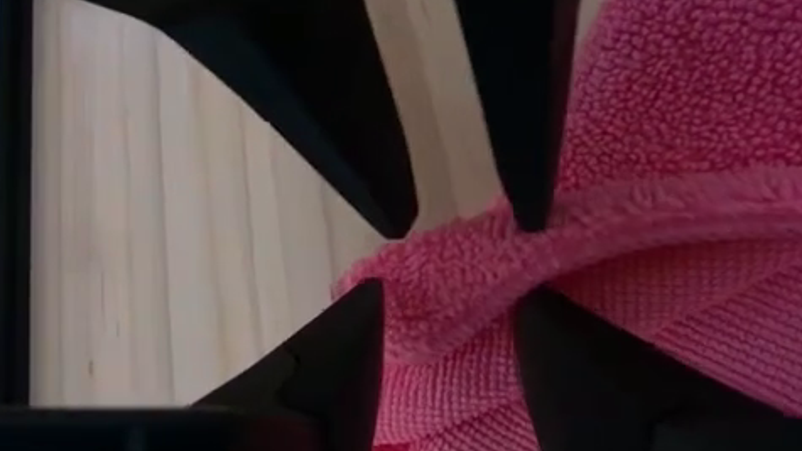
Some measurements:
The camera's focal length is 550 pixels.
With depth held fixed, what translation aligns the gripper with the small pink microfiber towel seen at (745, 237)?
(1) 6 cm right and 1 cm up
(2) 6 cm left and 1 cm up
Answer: 1
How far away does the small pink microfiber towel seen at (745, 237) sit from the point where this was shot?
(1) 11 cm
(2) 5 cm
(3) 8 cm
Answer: 1
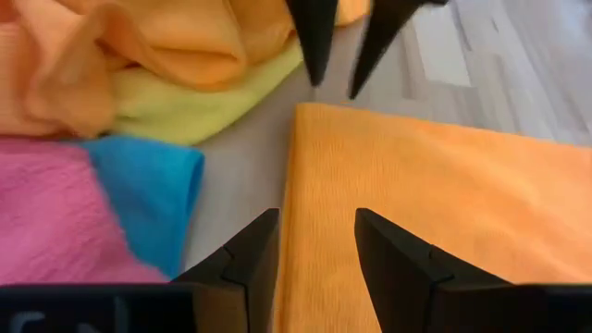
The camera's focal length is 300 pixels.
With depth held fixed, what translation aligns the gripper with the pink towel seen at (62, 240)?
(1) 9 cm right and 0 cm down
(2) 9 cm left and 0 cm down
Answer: 2
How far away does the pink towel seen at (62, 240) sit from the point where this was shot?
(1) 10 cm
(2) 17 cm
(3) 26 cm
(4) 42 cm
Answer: 1
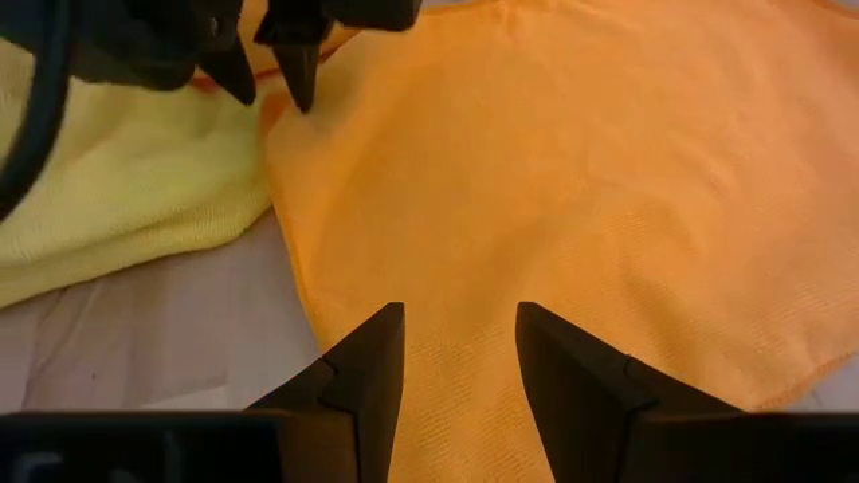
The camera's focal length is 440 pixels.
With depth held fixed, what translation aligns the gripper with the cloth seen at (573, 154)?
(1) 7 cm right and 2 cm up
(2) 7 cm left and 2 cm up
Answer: 1
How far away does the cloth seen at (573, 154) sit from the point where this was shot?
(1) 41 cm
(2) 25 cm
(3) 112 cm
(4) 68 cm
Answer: 2
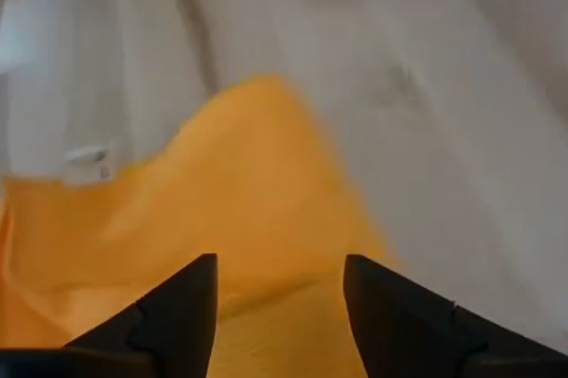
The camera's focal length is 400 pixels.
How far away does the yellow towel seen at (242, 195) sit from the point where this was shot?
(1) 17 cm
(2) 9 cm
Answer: 1
